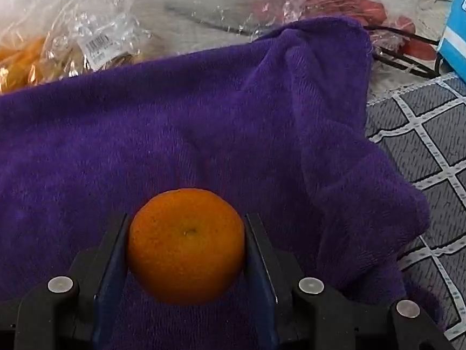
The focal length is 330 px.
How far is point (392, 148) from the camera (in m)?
0.16
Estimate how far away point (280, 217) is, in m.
0.14
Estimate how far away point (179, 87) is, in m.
0.21
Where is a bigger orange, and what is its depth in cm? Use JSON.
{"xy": [186, 236], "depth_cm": 9.8}
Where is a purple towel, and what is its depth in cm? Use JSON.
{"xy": [1, 188], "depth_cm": 20.1}
